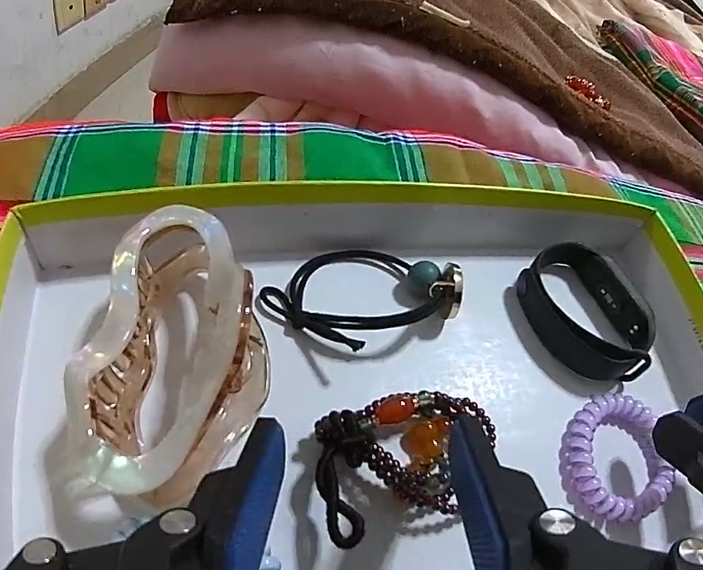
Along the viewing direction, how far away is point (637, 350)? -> about 16.3 cm
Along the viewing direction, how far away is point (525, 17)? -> about 40.7 cm
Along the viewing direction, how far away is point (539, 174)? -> about 23.9 cm
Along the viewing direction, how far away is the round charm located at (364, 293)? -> about 17.8 cm
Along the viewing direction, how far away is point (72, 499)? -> about 11.7 cm
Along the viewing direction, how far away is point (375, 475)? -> about 13.0 cm
